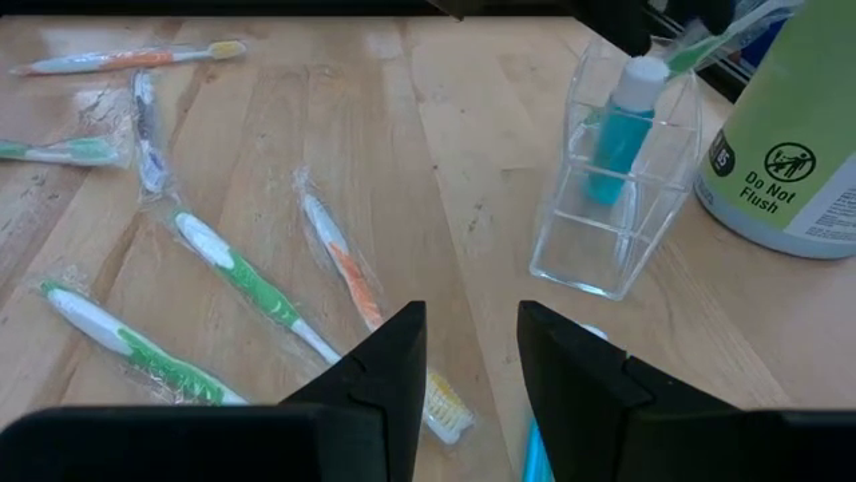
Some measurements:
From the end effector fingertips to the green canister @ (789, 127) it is 237 millimetres.
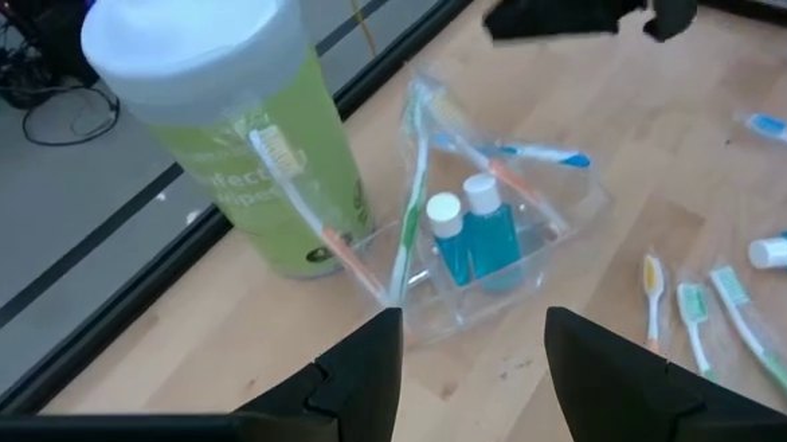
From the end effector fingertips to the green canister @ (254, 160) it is 183 millimetres.
